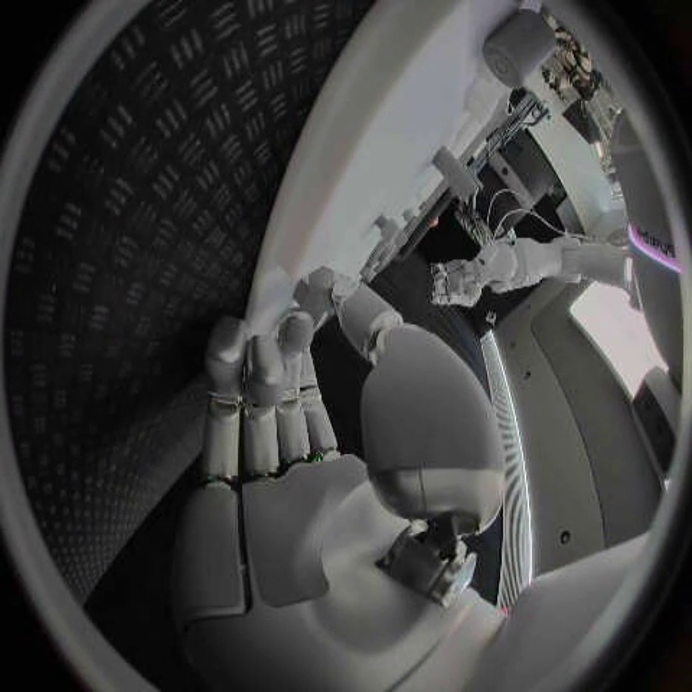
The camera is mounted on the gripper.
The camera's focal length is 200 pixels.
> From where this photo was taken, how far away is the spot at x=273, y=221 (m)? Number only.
0.068
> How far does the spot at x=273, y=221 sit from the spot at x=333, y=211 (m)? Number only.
0.024
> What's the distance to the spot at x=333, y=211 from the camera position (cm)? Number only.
6.5
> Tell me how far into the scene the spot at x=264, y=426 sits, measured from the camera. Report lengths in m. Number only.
0.090
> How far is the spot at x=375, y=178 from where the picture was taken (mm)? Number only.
70
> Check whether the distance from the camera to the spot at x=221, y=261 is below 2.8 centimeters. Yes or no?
No
